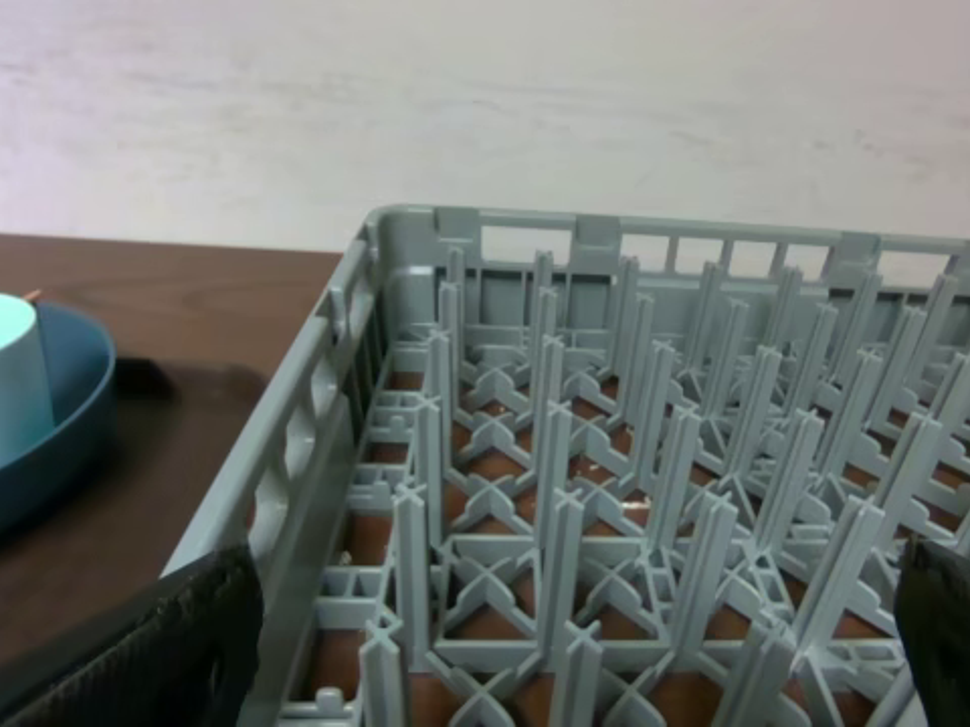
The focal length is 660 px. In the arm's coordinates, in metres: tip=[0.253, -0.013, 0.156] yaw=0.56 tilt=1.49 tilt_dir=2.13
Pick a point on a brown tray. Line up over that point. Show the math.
Brown tray: at (77, 558)
Spot straight below the gripper: below the image
Gap right in the image: about -0.206 m
Gap up in the image: about 0.140 m
Image right, in the arm's axes = (cos(yaw), sin(yaw)) = (cos(0.56), sin(0.56)) = (0.847, 0.531)
Image up, in the arm's axes = (-sin(yaw), cos(yaw)) = (-0.531, 0.847)
Move = gap right * image right + gap up * image up = -0.206 * (0.847, 0.531) + 0.140 * (-0.531, 0.847) = (-0.249, 0.009) m
Target = tip + move = (0.253, -0.013) + (-0.249, 0.009) = (0.004, -0.004) m
Distance to move = sqrt((-0.249)^2 + 0.009^2) = 0.249 m
Lined up before moving (within 0.02 m)? 0.249 >= 0.02, so no
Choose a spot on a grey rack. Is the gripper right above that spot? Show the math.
Grey rack: at (746, 414)
Spot straight below the gripper: below the image
Gap right in the image: about 0.102 m
Gap up in the image: about 0.225 m
Image right, in the arm's axes = (cos(yaw), sin(yaw)) = (cos(0.56), sin(0.56)) = (0.847, 0.531)
Image up, in the arm's axes = (-sin(yaw), cos(yaw)) = (-0.531, 0.847)
Move = gap right * image right + gap up * image up = 0.102 * (0.847, 0.531) + 0.225 * (-0.531, 0.847) = (-0.033, 0.245) m
Target = tip + move = (0.253, -0.013) + (-0.033, 0.245) = (0.220, 0.232) m
Distance to move = sqrt((-0.033)^2 + 0.245^2) = 0.247 m
Lined up (within 0.02 m)? 0.247 >= 0.02, so no
